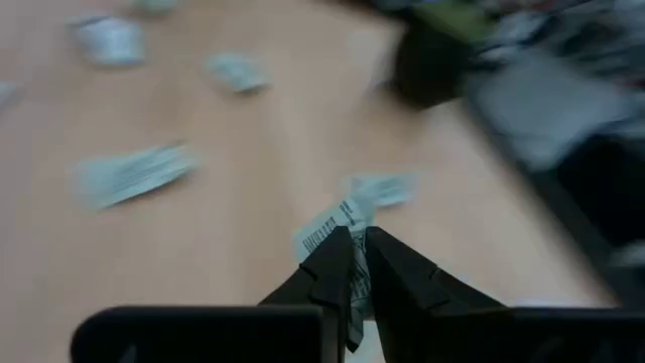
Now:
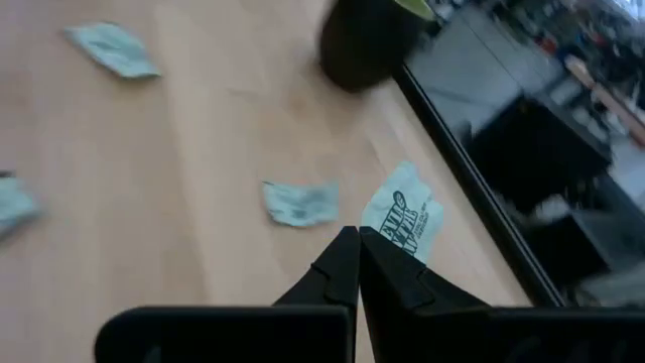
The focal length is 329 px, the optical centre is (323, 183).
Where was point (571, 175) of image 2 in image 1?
out of view
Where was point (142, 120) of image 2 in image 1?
[253, 120]
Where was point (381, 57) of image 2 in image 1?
[444, 76]
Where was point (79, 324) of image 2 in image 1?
[218, 250]
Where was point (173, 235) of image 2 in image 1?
[279, 201]
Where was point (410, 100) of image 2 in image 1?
[472, 120]
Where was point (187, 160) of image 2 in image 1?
[287, 151]
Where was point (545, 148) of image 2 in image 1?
[628, 187]
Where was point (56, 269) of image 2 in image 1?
[202, 212]
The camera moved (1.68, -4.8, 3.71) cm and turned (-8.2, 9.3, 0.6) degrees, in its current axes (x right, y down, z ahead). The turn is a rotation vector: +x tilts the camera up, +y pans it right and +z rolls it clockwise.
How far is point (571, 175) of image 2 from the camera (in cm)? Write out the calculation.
Same point in image 1: out of view, so can't triangulate
Depth by eye ≈ 171.0 cm
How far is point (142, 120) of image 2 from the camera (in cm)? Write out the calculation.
Same point in image 1: (253, 120)
Lens distortion: small
Corrected for the turn = (253, 120) rotated by (8.2, -9.3, -0.6) degrees = (189, 66)
Disparity in y = 66 - 120 = -54 px
Pixels from centre = 66 - 183 = -117 px
Depth = (focal length · move down - pixels from centre · move ahead) / disparity = (329 · (-4.8) - (-117) · 3.71) / (-54) = (-1579.2 - (-434.07)) / (-54) = -1145.13 / (-54) = 21.2 cm
